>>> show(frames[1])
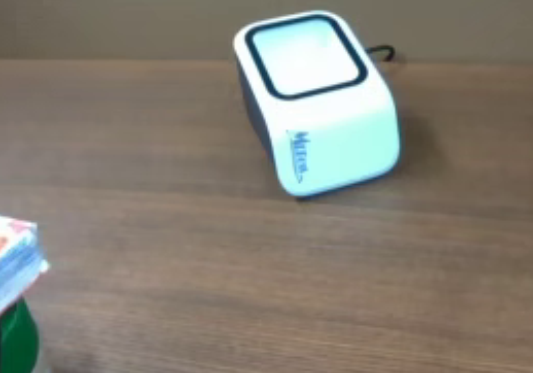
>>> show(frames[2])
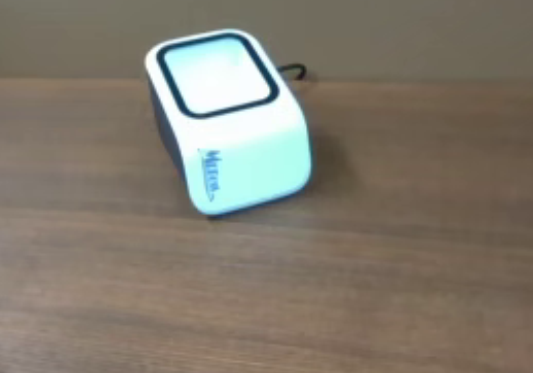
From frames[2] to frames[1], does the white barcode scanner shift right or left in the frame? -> Right.
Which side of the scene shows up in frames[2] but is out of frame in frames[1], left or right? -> Right.
